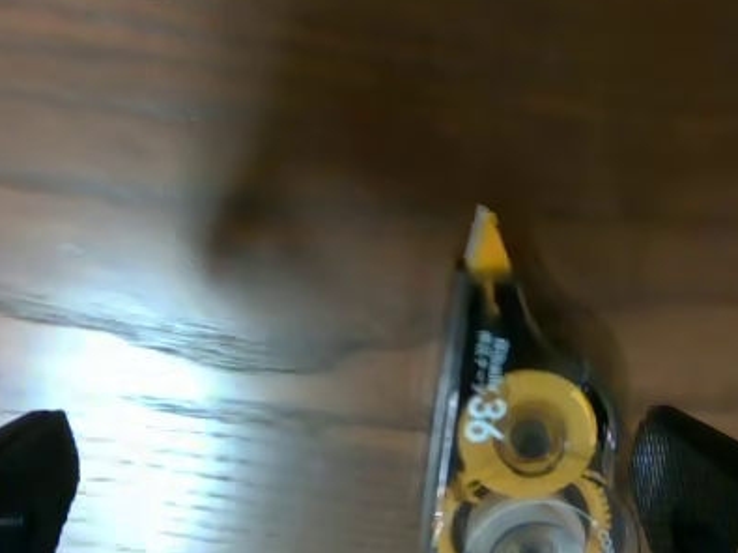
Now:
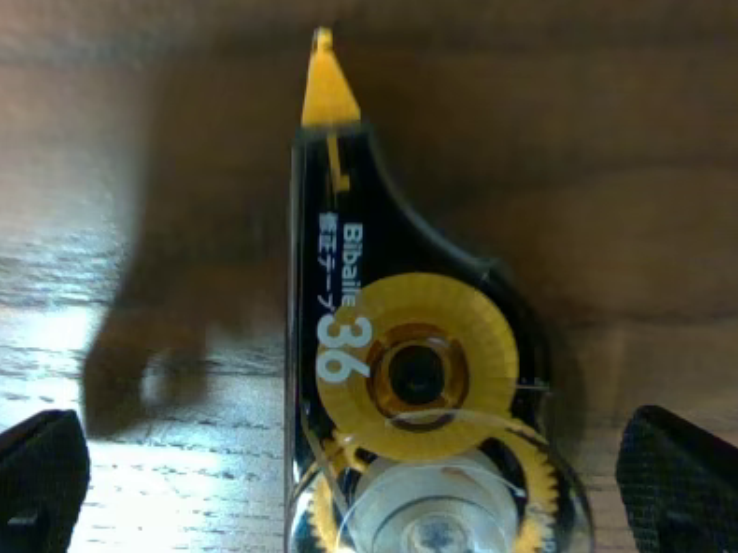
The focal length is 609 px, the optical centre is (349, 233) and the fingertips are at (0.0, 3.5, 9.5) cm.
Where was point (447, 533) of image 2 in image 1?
[538, 549]
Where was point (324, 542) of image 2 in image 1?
out of view
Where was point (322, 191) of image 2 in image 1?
[479, 314]
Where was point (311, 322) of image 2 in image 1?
[464, 400]
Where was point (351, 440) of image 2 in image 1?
[475, 481]
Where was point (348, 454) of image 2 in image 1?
[466, 491]
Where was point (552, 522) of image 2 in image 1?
[609, 542]
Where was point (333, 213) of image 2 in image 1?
[489, 331]
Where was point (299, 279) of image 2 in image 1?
[458, 370]
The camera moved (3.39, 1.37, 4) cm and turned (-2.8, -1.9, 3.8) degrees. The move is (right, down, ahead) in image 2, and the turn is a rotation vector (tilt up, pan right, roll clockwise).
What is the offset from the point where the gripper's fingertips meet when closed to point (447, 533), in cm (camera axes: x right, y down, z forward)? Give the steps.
In image 1: (538, 549)
Lens distortion: small
Corrected for the turn = (538, 549) rotated by (2.8, 1.9, -3.8) degrees = (575, 502)
Parallax in x = 575 − 447 = 128 px
Pixels from centre = 575 − 349 = 226 px
Depth = (focal length × move right − pixels from centre × move ahead) / parallax = (609 × 3.39 − 226 × 4) / 128 = (2064.51 − 904) / 128 = 1160.51 / 128 = 9.1 cm
Right of the camera = (x − centre x) × depth / focal length = (447 − 349) × 9.1 / 609 = 1.5 cm
Down from the camera = (y − centre y) × depth / focal length = (533 − 233) × 9.1 / 609 = 4.5 cm
From the fingertips = (right, down, depth) − fingertips = (1.5, 4.5, 9.1) − (0.0, 3.5, 9.5) = (1.5, 1.0, -0.4) cm
Would closing now pinch that exact spot? yes
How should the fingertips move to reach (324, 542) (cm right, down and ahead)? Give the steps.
In image 1: out of view, so can't triangulate
Depth ≈ 9.1 cm
Right of the camera = (x − centre x) × depth / focal length = (324 − 349) × 9.1 / 609 = -0.4 cm
Down from the camera = (y − centre y) × depth / focal length = (542 − 233) × 9.1 / 609 = 4.6 cm
From the fingertips = (right, down, depth) − fingertips = (-0.4, 4.6, 9.1) − (0.0, 3.5, 9.5) = (-0.4, 1.1, -0.4) cm
Would closing now pinch that exact spot? yes
